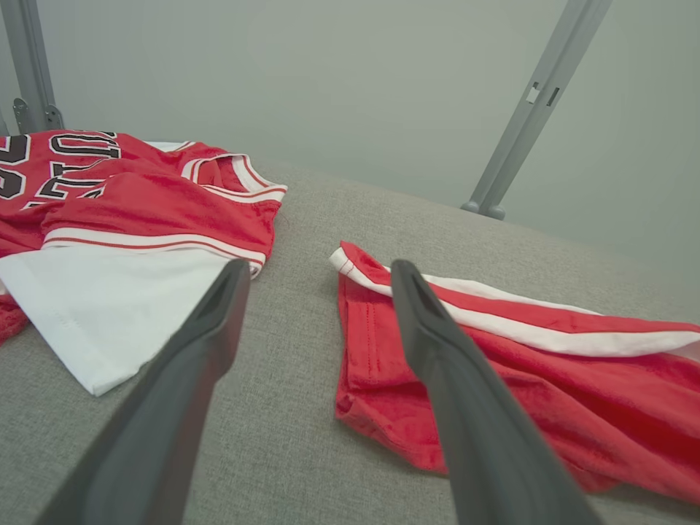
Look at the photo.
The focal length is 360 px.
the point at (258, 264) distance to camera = 249 millimeters.
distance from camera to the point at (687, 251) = 806 millimeters.
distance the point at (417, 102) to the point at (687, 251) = 673 millimeters.
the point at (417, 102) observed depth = 644 millimeters.
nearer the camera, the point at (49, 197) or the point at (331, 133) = The point at (49, 197).
